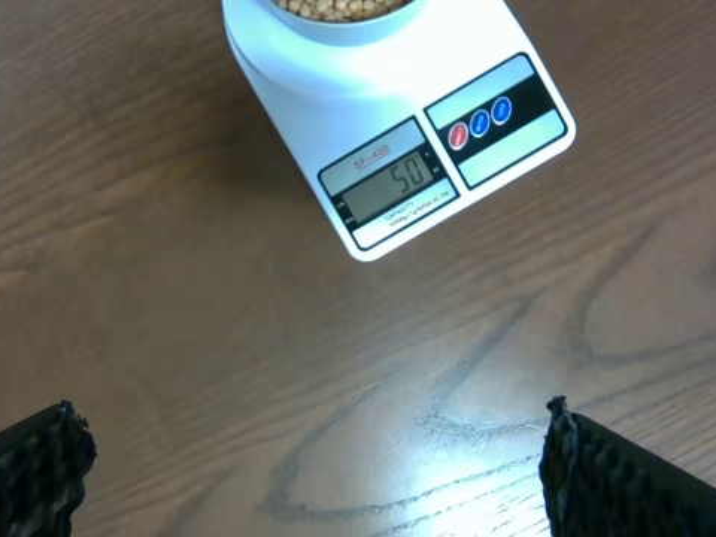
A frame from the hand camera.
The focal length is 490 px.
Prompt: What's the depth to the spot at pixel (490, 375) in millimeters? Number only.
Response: 299

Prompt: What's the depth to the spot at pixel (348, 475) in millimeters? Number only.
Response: 297

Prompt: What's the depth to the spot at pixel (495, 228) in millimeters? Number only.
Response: 303

